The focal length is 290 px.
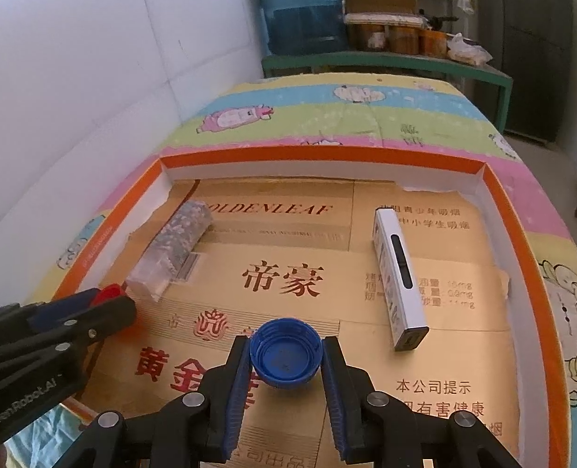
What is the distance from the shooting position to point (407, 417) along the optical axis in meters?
0.06

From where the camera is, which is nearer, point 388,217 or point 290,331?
point 290,331

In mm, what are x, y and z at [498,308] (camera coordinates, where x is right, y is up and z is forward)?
(124, -39, 133)

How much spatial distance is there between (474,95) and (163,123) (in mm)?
2161

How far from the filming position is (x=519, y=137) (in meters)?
1.44

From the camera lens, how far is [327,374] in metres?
0.09

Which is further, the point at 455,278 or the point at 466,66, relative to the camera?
the point at 466,66

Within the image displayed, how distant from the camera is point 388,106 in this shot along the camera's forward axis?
377mm

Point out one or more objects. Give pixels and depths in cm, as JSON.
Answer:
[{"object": "blue cap", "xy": [285, 358], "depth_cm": 11.2}, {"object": "white box", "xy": [399, 279], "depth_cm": 12.9}]

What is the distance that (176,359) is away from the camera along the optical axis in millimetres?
139

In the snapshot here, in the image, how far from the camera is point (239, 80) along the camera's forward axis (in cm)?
67.1

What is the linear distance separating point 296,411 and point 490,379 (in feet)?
0.33

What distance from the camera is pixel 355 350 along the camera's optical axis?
132mm

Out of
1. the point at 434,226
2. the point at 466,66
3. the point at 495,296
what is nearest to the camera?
the point at 495,296

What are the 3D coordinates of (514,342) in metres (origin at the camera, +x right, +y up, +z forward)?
(0.128, -0.056, 0.116)

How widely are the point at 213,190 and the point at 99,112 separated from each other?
212mm

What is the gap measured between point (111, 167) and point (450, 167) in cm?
37.9

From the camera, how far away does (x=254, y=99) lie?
1.545 feet
